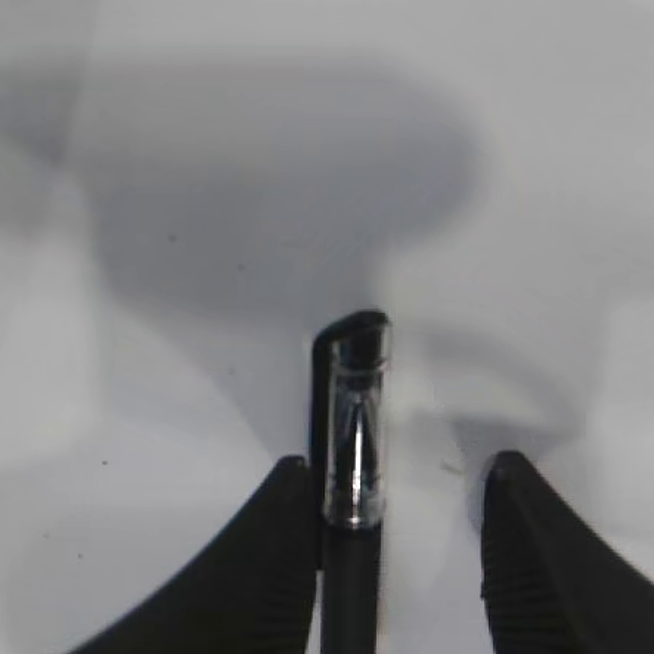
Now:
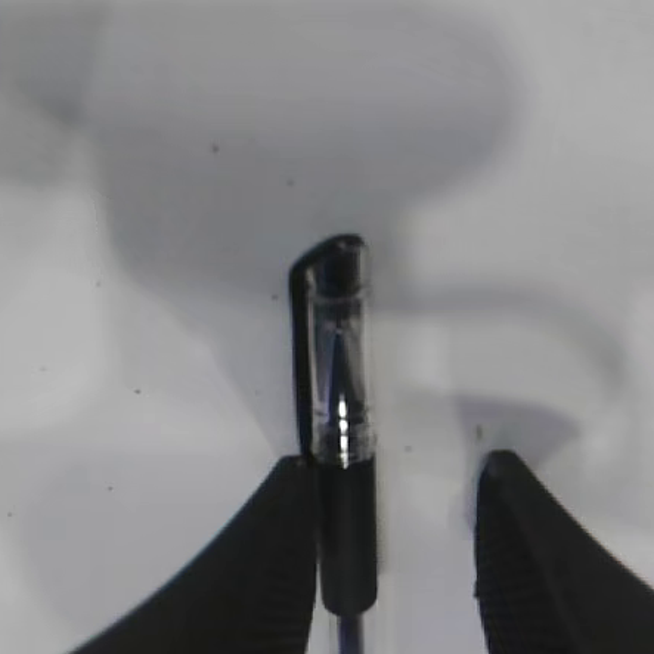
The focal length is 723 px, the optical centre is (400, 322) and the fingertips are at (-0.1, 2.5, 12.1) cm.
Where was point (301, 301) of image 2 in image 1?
[325, 370]
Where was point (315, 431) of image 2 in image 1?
[327, 493]
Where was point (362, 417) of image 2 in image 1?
[374, 483]
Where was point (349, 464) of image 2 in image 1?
[358, 527]
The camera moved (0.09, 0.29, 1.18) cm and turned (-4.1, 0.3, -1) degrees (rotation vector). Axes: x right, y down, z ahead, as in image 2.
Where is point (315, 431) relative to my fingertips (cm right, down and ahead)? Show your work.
In image 1: (327, 493)
Lens distortion: small
With the camera's turn undone = (327, 493) rotated by (4.1, -0.3, 1) degrees = (322, 438)
Shift in x = 322 - 315 = 7 px, too small to triangulate
Depth: about 11.1 cm
Right of the camera = (x - centre x) * depth / focal length = (315 - 400) * 11.1 / 723 = -1.3 cm
Down from the camera = (y - centre y) * depth / focal length = (431 - 322) * 11.1 / 723 = 1.7 cm
Offset = (right, down, depth) - fingertips = (-1.3, 1.7, 11.1) - (-0.1, 2.5, 12.1) = (-1.2, -0.8, -1.0) cm
Would the fingertips close on that exact spot? maybe
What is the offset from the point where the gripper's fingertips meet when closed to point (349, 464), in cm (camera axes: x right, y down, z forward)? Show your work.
In image 1: (358, 527)
Lens distortion: small
With the camera's turn undone = (358, 527) rotated by (4.1, -0.3, 1) degrees = (352, 471)
Shift in y = 471 - 464 = 7 px, too small to triangulate
Depth: about 11.2 cm
Right of the camera = (x - centre x) * depth / focal length = (349 - 400) * 11.2 / 723 = -0.8 cm
Down from the camera = (y - centre y) * depth / focal length = (464 - 322) * 11.2 / 723 = 2.2 cm
Offset = (right, down, depth) - fingertips = (-0.8, 2.2, 11.2) - (-0.1, 2.5, 12.1) = (-0.7, -0.3, -0.9) cm
Would the fingertips close on that exact spot? yes
